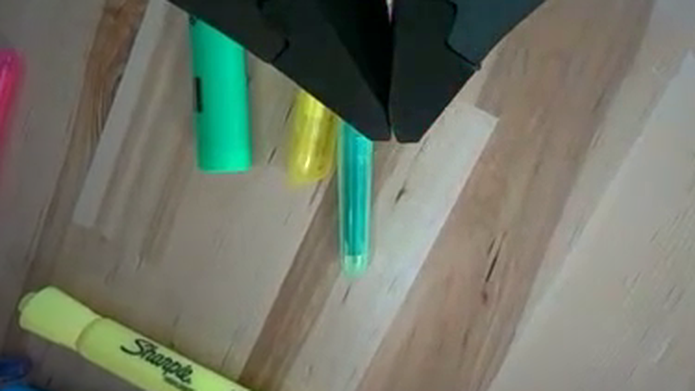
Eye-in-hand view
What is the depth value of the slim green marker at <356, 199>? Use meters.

0.216 metres

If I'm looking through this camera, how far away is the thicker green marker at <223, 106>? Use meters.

0.219 metres

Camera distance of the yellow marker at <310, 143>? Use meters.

0.218 metres

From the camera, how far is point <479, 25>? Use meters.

0.063 metres

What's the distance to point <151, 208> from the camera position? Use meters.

0.246 metres

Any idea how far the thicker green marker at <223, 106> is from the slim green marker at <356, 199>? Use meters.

0.056 metres

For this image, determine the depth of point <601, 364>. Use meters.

0.205 metres

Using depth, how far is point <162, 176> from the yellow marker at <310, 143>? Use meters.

0.063 metres

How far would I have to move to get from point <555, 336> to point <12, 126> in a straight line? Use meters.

0.224 metres

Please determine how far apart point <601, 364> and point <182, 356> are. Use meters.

0.162 metres

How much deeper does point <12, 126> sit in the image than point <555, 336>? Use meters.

0.048 metres

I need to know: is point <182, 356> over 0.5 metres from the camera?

No

